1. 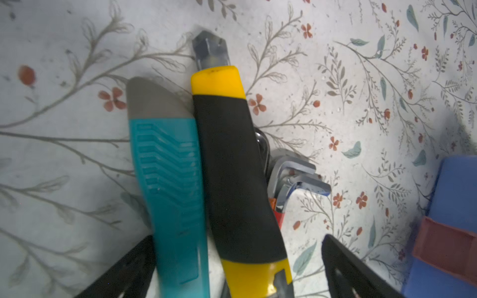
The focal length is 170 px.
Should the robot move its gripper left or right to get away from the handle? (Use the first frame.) Right.
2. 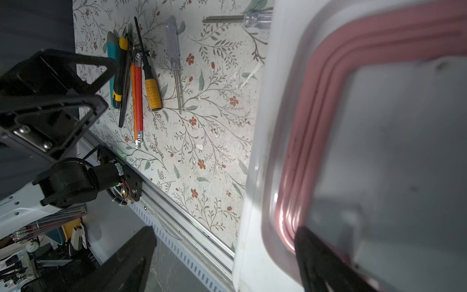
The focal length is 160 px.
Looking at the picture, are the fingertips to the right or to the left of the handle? Right.
